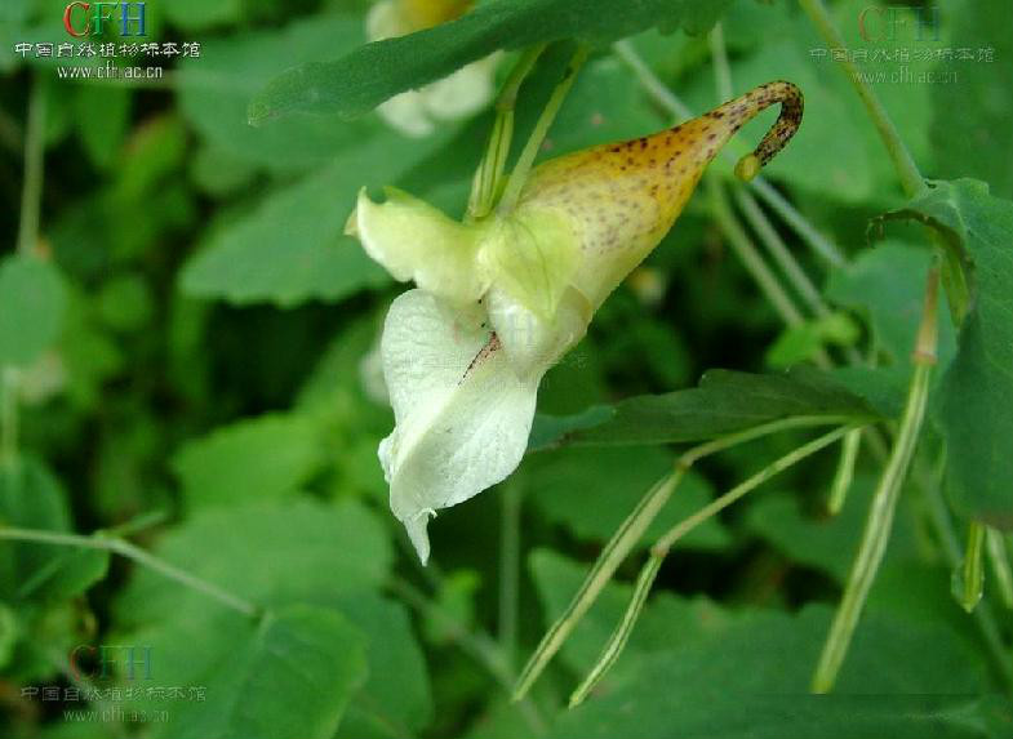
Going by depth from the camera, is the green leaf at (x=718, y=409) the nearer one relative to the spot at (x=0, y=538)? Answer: Yes
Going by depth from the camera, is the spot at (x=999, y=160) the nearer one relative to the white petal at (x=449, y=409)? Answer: No
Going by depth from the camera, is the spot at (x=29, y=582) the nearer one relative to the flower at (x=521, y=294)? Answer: No
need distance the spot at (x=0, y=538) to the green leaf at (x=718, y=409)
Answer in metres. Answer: 0.067 metres
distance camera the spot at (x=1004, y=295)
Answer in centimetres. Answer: 11.3 centimetres
